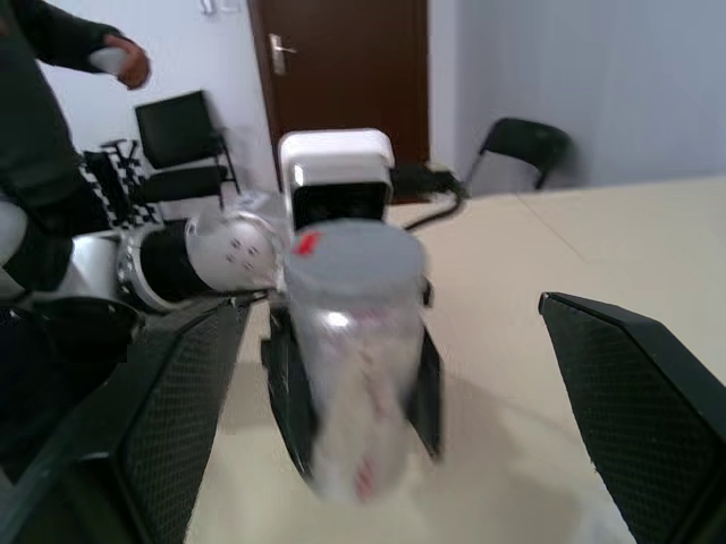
Prompt: Which is farther away in this picture, the point at (285, 407) or the point at (593, 407)?
Response: the point at (285, 407)

Prompt: Does the photo show a jar? (Y/N)
Response: Y

Prompt: Could you check if the point at (639, 377) is closer to the camera than 40 millimetres? (Y/N)
Response: N

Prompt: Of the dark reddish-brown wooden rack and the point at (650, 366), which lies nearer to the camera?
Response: not found

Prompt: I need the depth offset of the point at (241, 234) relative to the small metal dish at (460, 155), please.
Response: can't see any small metal dish

